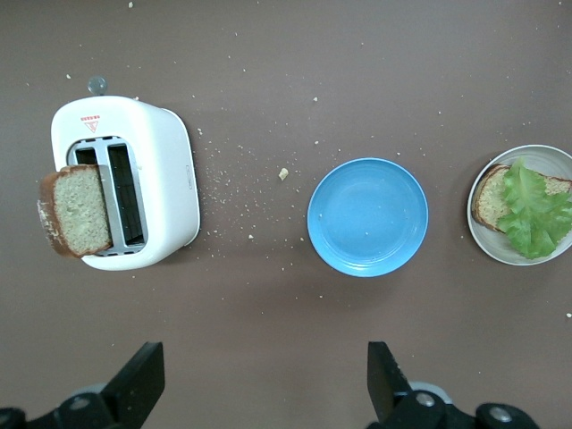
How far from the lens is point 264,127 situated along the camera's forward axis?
0.57 m

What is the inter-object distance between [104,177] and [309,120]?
1.037 ft

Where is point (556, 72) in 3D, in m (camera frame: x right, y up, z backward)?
(0.421, 0.229, -0.542)

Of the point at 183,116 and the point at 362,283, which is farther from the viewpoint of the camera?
the point at 362,283

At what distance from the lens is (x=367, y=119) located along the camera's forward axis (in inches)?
22.10

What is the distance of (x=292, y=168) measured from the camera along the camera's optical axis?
57.8cm

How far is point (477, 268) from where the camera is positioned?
596mm

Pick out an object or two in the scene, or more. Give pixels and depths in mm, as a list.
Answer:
- beige plate [500, 250]: 577 mm
- toaster [165, 179]: 450 mm

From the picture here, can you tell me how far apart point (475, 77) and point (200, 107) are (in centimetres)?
44.3

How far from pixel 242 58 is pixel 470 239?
0.48 meters

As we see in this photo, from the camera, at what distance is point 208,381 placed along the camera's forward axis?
2.119ft

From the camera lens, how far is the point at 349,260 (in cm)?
58.9

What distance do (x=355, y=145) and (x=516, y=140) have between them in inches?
10.33

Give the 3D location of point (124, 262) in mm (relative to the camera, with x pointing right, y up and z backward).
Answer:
(-212, -57, -444)

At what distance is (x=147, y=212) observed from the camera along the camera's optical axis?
1.416ft

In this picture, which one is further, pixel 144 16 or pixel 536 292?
pixel 536 292

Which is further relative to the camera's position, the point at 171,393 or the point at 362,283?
the point at 171,393

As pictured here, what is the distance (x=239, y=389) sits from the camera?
647 mm
